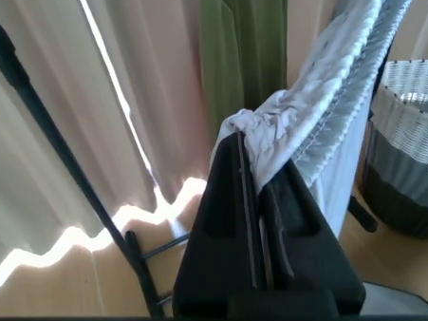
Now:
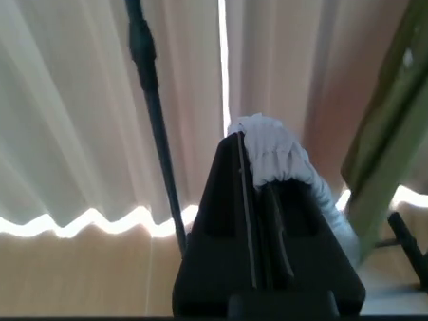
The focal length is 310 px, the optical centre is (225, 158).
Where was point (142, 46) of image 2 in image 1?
out of view
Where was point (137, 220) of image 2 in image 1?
[70, 242]
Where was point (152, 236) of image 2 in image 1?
[91, 251]
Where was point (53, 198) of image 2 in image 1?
out of view
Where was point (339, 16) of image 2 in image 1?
out of view
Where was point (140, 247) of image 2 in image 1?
[82, 267]
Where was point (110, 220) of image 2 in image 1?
[40, 254]
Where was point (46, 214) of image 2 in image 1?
out of view
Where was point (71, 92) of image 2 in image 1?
out of view
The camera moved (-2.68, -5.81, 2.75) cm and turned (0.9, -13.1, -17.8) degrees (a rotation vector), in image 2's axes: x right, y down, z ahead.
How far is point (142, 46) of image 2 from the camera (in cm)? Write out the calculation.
Same point in image 1: out of view, so can't triangulate
Depth by eye: about 38.1 cm
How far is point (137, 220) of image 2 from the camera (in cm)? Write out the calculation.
Same point in image 1: (70, 242)
Lens distortion: small
With the camera's turn undone = (70, 242) rotated by (-0.9, 13.1, 17.8) degrees = (133, 203)
Disparity in y = 203 - 220 = -17 px
Pixels from centre = 203 - 158 = 45 px
Depth = (focal length * move down - pixels from centre * move ahead) / disparity = (310 * (-5.81) - 45 * 2.75) / (-17) = (-1801.1 - 123.75) / (-17) = -1924.85 / (-17) = 113.2 cm
